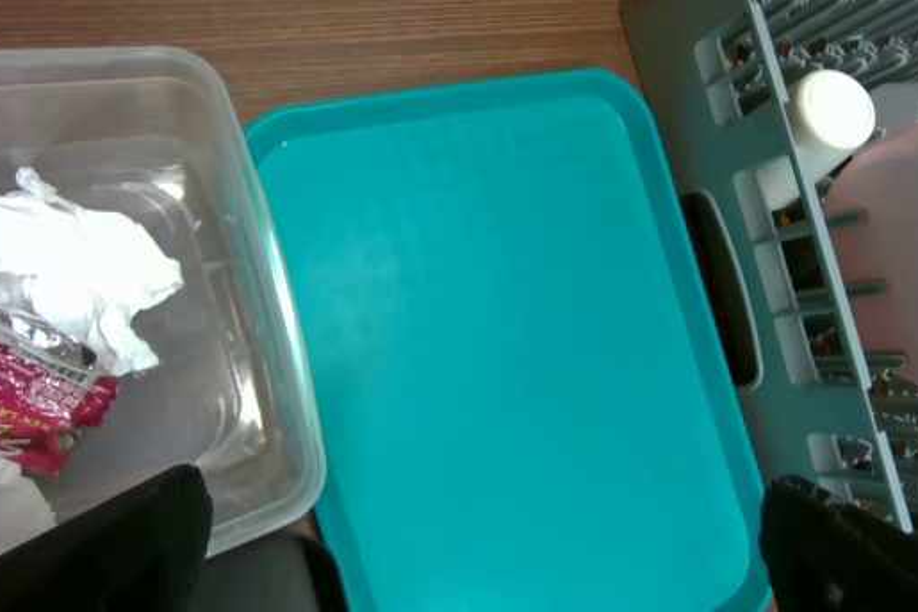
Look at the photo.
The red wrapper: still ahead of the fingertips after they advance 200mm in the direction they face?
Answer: no
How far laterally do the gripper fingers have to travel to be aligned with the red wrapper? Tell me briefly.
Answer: Roughly 194mm left for the red wrapper.
